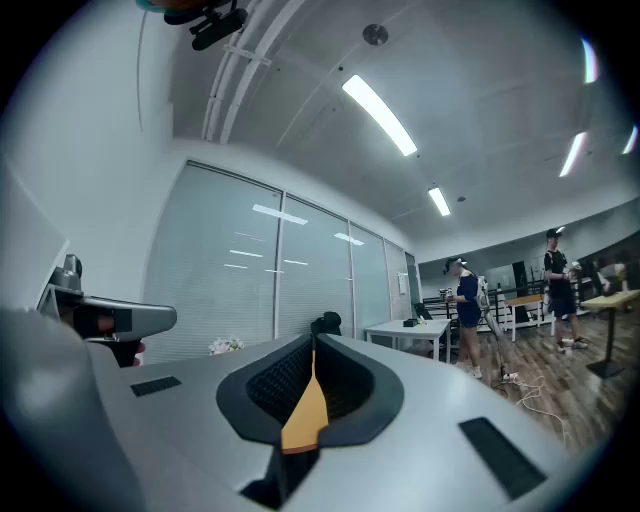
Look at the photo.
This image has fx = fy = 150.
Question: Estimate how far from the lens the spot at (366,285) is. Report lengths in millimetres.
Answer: 2189 mm

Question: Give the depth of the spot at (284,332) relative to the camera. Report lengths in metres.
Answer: 1.325 m

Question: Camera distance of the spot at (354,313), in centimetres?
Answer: 191.1 cm

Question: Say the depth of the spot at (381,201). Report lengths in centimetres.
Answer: 324.0 cm

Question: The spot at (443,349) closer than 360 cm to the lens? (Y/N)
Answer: Y

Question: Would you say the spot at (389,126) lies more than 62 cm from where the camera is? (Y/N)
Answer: Y

